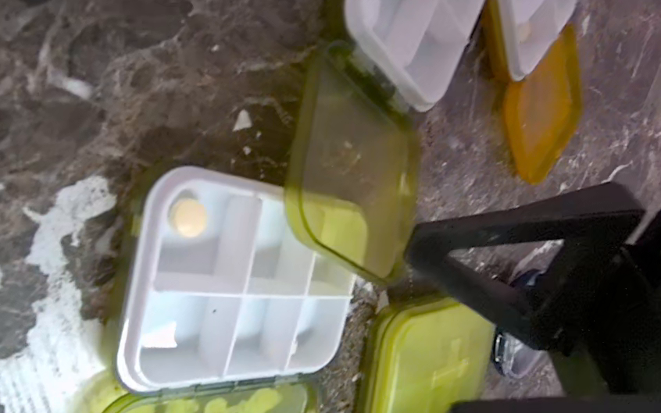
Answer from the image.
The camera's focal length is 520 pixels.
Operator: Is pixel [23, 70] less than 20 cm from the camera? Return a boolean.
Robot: true
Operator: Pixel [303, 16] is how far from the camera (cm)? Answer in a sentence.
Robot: Pixel [303, 16] has a depth from the camera of 19.1 cm.
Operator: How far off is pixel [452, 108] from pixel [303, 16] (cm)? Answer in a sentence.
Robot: The actual distance between pixel [303, 16] and pixel [452, 108] is close to 10.4 cm.
